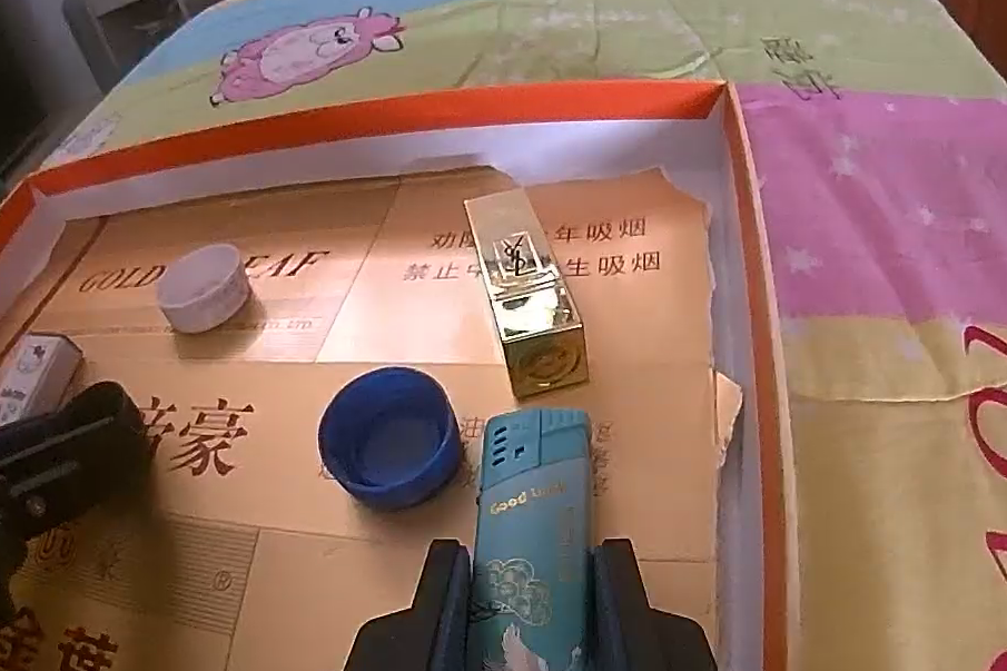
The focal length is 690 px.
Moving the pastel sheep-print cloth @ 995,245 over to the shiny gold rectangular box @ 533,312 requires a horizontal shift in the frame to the left.
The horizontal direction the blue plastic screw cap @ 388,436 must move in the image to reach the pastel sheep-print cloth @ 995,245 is right.
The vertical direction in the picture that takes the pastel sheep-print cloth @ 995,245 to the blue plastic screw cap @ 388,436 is down.
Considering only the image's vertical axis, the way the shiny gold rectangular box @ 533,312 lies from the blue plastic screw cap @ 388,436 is up.
